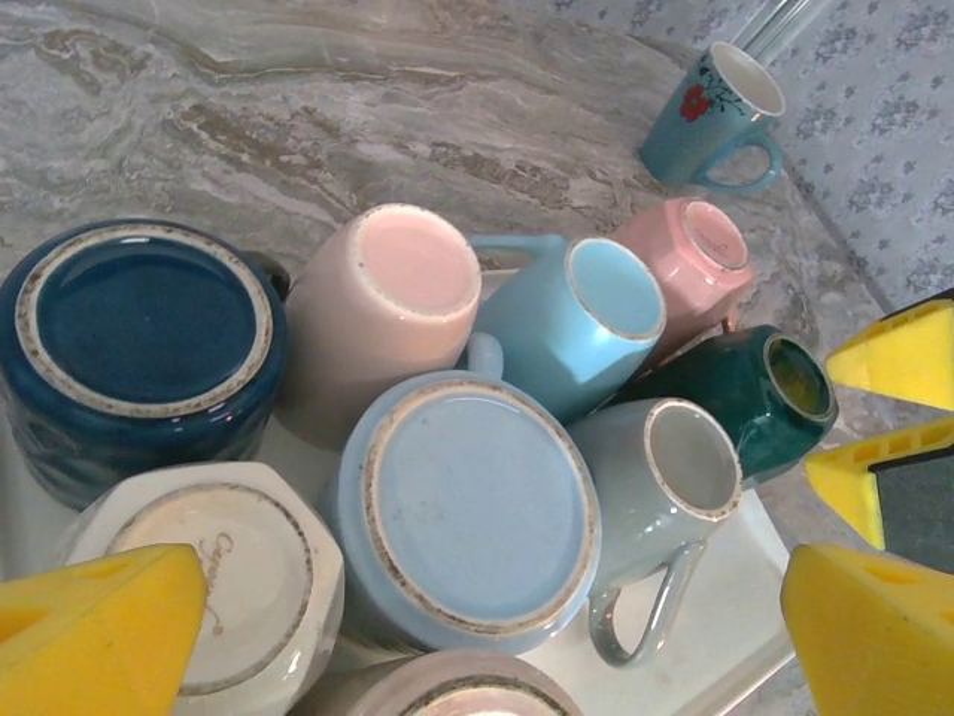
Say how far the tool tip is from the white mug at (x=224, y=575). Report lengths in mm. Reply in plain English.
The white mug at (x=224, y=575) lies roughly 77 mm from the fingertips.
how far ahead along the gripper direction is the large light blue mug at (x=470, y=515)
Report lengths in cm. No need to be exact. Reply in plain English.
To be level with the large light blue mug at (x=470, y=515), the gripper must still advance 9 cm.
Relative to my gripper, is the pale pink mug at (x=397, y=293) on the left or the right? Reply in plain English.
The pale pink mug at (x=397, y=293) lies to the gripper's left.
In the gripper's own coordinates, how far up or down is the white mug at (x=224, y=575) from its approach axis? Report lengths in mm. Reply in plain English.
The TCP, moving up or down in the tool frame to center on the white mug at (x=224, y=575), needs to go 32 mm down.
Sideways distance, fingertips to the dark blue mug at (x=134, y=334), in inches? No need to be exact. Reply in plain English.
To line the gripper up with the dark blue mug at (x=134, y=334), it needs to move 4 in to the left.
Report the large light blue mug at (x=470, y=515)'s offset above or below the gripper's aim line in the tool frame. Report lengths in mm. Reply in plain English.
For the arm to point straight at the large light blue mug at (x=470, y=515), its up/down shift in the tool frame is 63 mm down.
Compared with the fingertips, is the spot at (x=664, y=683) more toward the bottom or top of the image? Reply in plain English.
The spot at (x=664, y=683) is nearer the bottom of the image than the fingertips.
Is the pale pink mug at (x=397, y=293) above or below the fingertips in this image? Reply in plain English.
In the image, the pale pink mug at (x=397, y=293) is above the fingertips.
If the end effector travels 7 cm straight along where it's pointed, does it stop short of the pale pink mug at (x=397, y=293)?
yes
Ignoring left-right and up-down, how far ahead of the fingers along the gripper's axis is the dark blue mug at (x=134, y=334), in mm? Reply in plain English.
The axial distance from the jaws to the dark blue mug at (x=134, y=334) is 93 mm.
